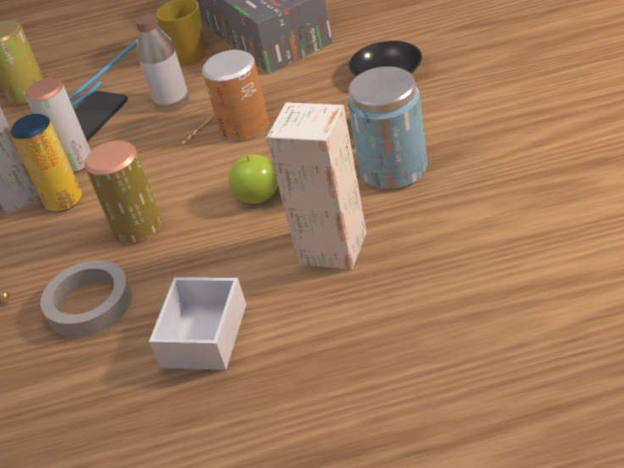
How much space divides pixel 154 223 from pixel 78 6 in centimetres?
71.8

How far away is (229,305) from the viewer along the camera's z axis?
40.78 inches

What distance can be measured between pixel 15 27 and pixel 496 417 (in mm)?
975

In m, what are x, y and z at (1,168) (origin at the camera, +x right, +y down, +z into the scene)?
(-0.419, -0.088, 1.263)

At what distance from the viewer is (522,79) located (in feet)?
4.368

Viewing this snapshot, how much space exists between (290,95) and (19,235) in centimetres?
44.1

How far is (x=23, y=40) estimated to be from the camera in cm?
146.2

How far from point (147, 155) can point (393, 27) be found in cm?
45.4

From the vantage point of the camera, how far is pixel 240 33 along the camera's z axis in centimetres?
147.9

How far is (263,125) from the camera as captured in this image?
1.335m

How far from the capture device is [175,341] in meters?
1.008

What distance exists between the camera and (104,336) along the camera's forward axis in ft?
3.594

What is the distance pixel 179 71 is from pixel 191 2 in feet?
0.525

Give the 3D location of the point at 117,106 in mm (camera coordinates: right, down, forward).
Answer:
(-301, -197, 1450)

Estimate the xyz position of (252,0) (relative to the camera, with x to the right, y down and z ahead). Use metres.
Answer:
(-0.092, -0.364, 1.454)

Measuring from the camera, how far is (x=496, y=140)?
4.067 feet

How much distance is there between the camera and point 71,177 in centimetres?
127.0
